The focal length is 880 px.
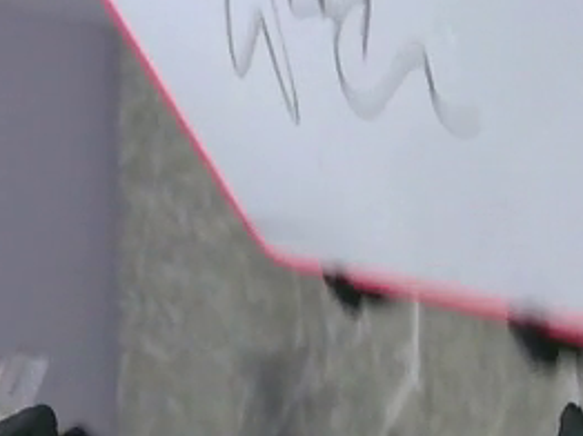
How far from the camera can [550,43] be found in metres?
0.264

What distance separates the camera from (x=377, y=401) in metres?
0.501

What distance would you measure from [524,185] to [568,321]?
0.209 feet

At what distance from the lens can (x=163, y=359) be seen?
2.552ft

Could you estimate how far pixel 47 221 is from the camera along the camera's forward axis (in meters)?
0.870

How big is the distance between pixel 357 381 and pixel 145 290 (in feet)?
1.122

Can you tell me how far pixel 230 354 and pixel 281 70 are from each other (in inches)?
12.50

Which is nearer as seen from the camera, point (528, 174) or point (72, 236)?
point (528, 174)

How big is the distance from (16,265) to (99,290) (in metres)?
0.084

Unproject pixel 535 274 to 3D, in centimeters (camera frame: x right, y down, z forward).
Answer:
(9.5, 2.2, 33.8)

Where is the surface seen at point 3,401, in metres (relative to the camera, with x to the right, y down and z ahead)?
(-0.172, 0.110, 0.521)

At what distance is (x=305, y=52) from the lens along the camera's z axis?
372 mm

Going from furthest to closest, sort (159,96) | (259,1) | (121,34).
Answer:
1. (121,34)
2. (159,96)
3. (259,1)

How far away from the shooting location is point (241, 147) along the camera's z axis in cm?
48.1

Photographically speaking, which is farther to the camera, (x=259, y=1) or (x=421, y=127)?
(x=259, y=1)

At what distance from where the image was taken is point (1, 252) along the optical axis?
850 millimetres

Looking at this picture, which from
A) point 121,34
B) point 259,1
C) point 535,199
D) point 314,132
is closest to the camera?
point 535,199

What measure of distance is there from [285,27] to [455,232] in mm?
110

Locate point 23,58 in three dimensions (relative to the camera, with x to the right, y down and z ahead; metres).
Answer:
(-0.252, -0.148, 0.857)

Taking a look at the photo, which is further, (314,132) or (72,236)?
(72,236)

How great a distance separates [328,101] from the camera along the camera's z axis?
0.381 m

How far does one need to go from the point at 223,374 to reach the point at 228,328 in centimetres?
3.8

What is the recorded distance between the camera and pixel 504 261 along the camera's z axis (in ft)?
1.149
